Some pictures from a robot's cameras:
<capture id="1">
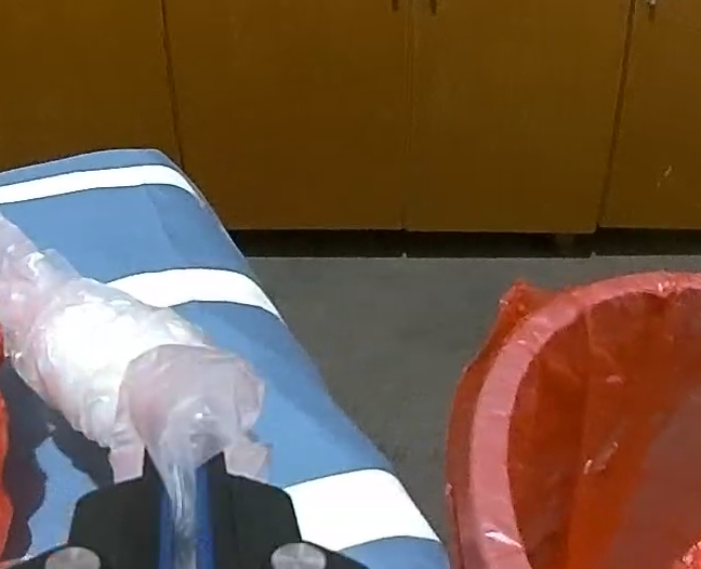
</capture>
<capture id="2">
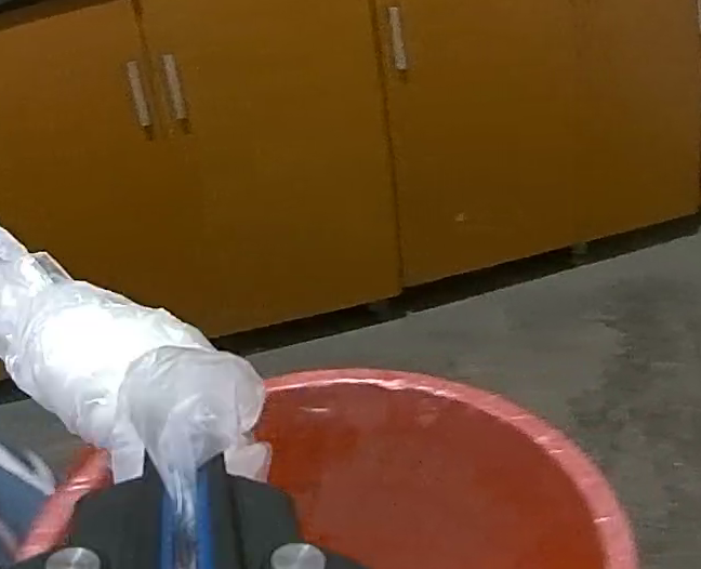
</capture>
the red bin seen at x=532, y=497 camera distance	13 inches
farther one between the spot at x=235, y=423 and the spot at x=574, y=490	the spot at x=574, y=490
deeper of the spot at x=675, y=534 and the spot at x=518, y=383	the spot at x=518, y=383
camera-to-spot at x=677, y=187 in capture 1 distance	45 inches
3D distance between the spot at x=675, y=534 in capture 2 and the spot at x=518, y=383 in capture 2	16 inches
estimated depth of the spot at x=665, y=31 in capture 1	38 inches
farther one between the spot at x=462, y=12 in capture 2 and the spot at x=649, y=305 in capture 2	the spot at x=649, y=305 in capture 2
